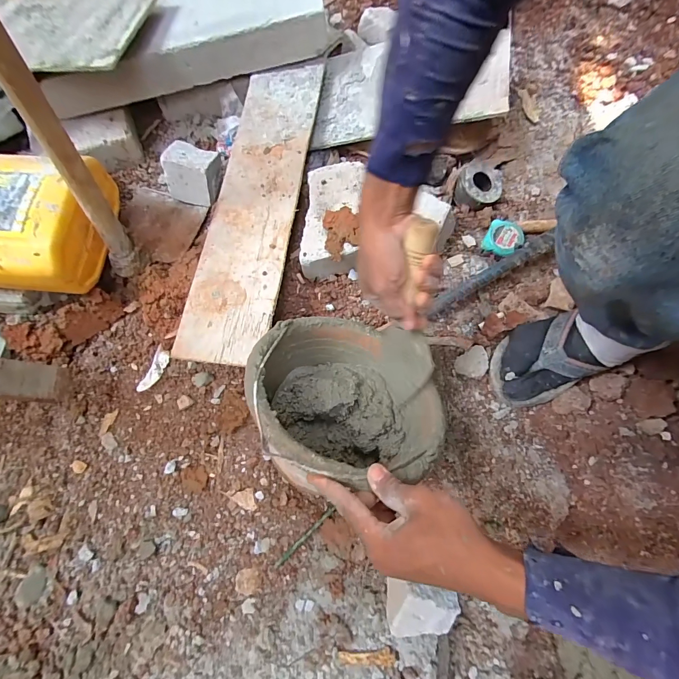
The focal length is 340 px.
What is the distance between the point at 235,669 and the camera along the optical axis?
443 millimetres

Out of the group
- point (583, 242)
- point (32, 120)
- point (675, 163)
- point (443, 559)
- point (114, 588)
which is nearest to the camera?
point (675, 163)

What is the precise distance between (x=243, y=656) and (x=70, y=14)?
3.546ft

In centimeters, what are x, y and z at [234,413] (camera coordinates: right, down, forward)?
(-17.5, 12.4, 56.7)

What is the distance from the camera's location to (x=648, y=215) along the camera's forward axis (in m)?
0.173

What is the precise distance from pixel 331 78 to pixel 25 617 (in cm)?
106.1

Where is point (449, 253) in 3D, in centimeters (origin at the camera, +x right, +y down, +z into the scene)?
(20.2, -15.8, 62.4)

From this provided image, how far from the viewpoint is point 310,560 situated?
1.635 ft

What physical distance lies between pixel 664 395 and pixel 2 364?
0.964 meters

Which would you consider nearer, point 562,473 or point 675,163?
point 675,163

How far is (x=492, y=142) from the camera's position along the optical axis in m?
0.661

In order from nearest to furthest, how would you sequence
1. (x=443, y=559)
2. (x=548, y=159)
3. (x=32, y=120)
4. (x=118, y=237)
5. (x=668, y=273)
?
1. (x=668, y=273)
2. (x=443, y=559)
3. (x=32, y=120)
4. (x=118, y=237)
5. (x=548, y=159)

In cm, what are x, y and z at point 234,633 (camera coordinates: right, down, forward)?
(-14.3, 39.7, 46.0)

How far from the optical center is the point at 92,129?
693 millimetres

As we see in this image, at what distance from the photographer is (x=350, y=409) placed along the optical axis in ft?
1.586

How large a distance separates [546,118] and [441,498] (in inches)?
31.19

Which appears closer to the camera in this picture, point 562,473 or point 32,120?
point 32,120

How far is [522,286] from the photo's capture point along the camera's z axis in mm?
600

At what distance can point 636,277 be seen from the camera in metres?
0.195

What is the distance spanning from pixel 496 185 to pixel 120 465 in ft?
2.703

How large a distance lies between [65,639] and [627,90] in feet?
4.467

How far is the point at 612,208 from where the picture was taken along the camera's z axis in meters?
0.185

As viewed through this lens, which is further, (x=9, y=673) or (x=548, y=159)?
(x=548, y=159)
